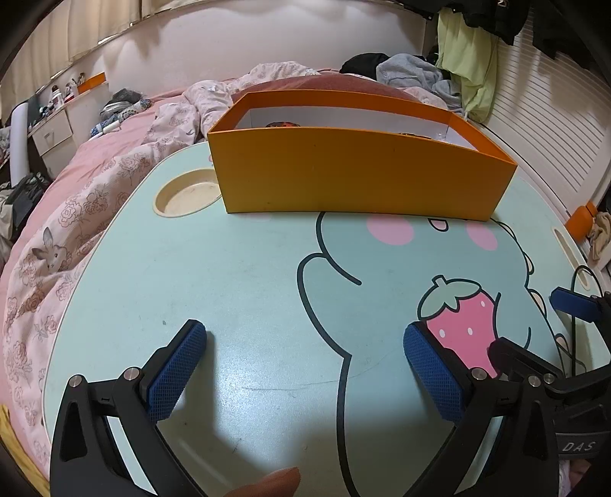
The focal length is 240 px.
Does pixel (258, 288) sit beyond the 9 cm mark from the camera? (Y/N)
Y
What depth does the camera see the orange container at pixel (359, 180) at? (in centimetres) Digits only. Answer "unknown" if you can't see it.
14.6
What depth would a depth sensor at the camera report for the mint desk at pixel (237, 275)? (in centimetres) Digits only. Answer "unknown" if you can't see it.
13.7
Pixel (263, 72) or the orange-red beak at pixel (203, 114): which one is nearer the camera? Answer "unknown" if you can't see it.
unknown
